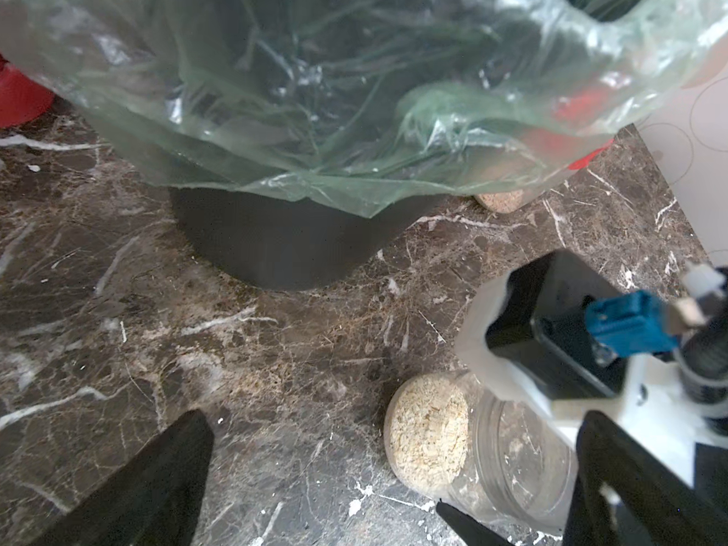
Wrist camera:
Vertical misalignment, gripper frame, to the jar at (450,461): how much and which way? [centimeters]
17.7 down

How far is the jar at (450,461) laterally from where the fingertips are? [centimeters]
4.1 to the right

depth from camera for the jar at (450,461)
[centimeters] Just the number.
26.7

